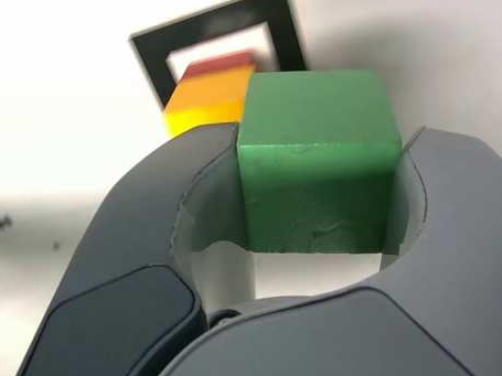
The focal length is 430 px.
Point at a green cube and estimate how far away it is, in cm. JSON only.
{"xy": [319, 141], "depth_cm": 9.8}
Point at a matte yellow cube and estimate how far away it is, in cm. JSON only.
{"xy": [206, 99], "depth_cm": 19.7}
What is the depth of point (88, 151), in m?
0.30
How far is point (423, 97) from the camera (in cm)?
26.4
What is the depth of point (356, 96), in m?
0.11
